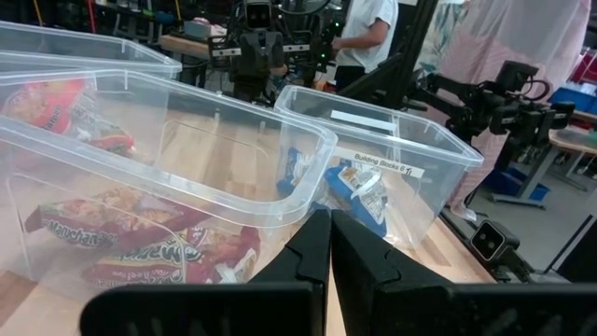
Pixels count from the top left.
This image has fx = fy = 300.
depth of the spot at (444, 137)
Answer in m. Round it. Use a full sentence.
The spot at (444, 137) is at a depth of 0.44 meters.

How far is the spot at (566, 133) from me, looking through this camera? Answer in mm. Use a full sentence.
The camera is separated from the spot at (566, 133) by 2797 millimeters.

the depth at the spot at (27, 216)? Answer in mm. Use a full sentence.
The spot at (27, 216) appears at a camera distance of 208 millimeters.

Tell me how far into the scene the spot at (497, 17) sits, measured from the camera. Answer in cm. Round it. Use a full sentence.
The spot at (497, 17) lies at roughly 266 centimeters from the camera.

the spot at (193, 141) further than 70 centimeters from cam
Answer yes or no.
No

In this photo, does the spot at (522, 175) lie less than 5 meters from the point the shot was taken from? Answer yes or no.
Yes

